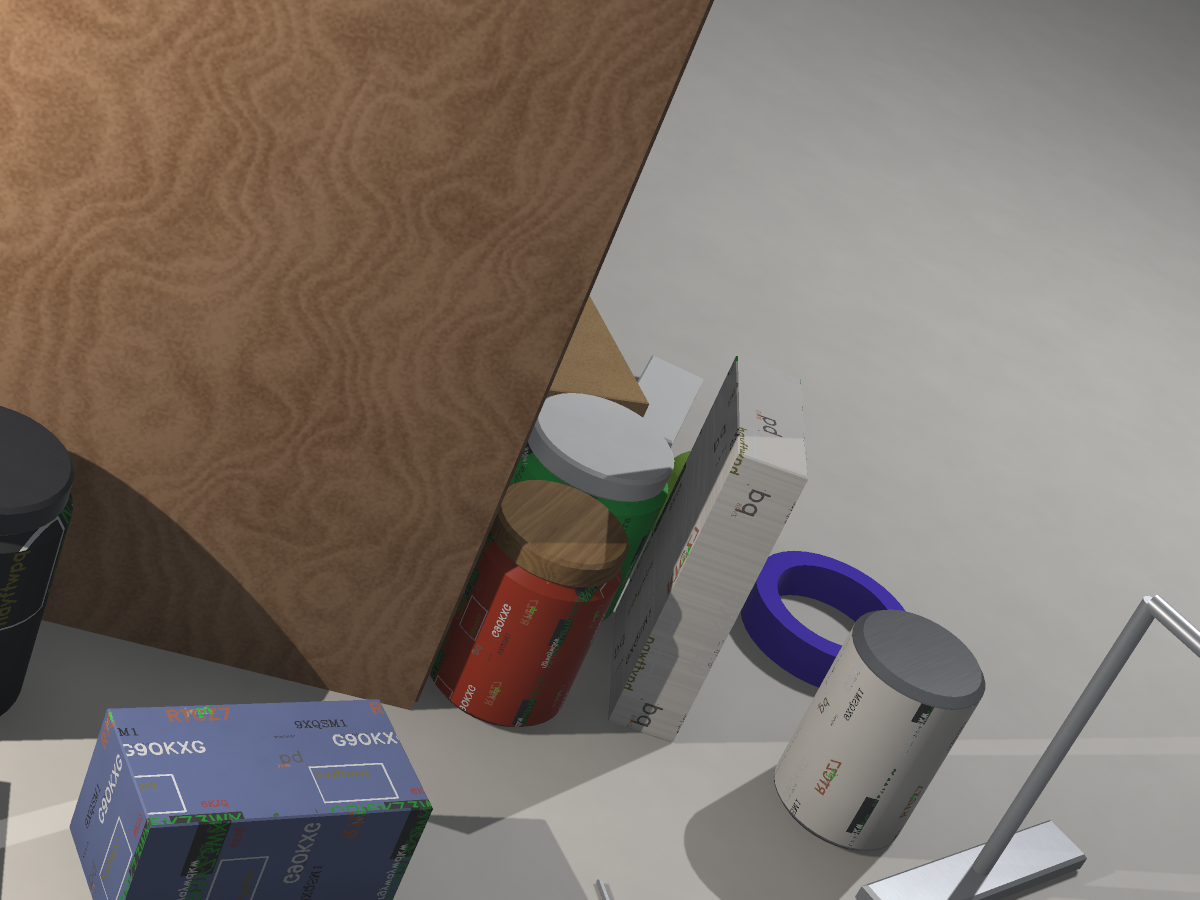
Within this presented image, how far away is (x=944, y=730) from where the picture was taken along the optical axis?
1032 millimetres

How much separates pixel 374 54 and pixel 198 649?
32.5 centimetres

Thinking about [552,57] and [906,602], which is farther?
[906,602]

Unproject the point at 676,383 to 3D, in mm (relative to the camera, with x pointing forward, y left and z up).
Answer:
(1385, -52, 45)

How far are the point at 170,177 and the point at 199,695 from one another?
0.263m

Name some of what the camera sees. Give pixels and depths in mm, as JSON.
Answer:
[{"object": "can", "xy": [878, 729], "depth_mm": 1031}]

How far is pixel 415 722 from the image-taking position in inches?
40.64

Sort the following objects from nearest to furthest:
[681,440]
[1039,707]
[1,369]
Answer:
[1,369]
[1039,707]
[681,440]

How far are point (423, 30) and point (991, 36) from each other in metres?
1.701

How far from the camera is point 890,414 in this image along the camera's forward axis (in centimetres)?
151.1

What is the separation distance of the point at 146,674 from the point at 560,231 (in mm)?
301

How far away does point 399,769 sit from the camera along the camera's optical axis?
2.919 feet

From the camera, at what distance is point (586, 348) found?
50.61 inches

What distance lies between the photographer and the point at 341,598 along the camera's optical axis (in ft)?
3.272

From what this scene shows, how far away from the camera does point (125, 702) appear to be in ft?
3.176

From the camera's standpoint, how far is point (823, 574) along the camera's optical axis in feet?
4.114

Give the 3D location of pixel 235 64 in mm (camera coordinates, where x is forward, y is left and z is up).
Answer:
(844, 150, 158)

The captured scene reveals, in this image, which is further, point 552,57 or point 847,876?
point 847,876
